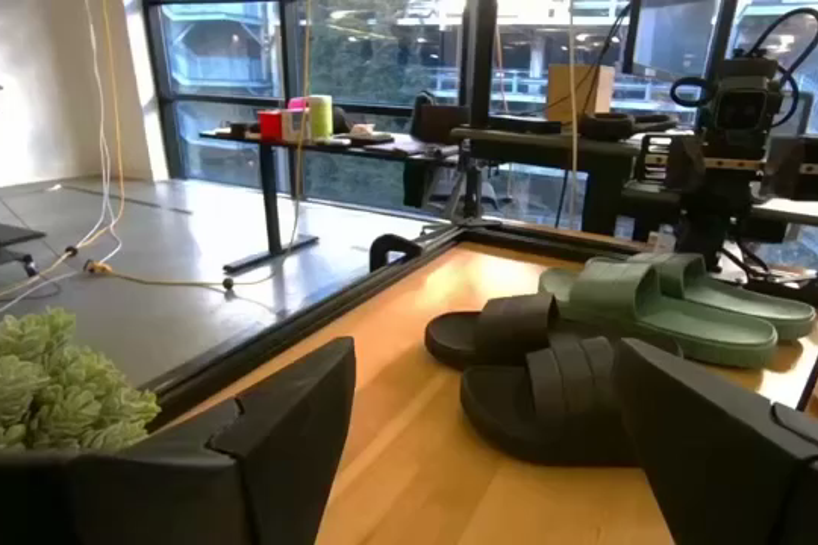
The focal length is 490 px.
camera range to the plant @ 47,395:
0.22 metres
Image up/down needed from the gripper's centerline for the plant @ 47,395:
down
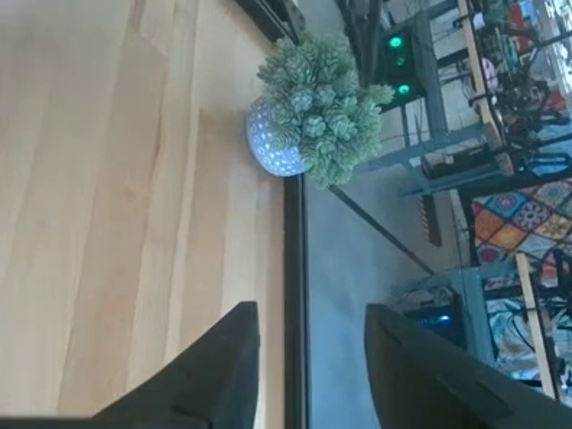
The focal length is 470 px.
camera range to the plant:
0.45 metres
Image up/down needed from the gripper's centerline for the plant:
up
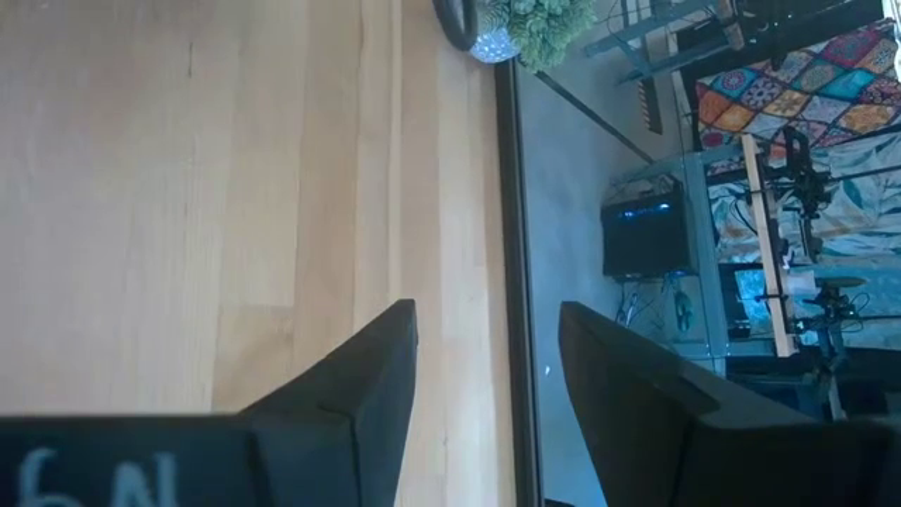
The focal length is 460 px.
camera range to the plant @ 542,21:
0.42 metres
Image up/down needed from the gripper's centerline for the plant @ 542,21:
up
